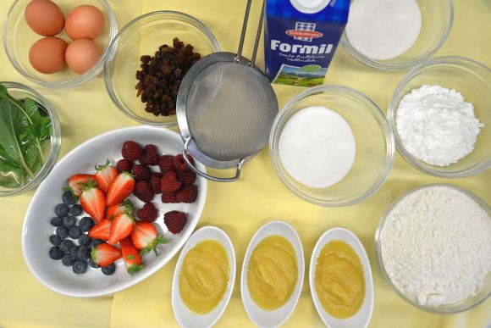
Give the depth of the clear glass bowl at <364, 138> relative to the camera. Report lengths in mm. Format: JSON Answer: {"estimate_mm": 593}
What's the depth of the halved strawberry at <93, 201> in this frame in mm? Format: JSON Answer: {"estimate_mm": 574}
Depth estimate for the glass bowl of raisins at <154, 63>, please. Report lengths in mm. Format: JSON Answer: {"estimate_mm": 582}
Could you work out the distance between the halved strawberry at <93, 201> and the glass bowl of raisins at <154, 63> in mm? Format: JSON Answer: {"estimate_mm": 166}
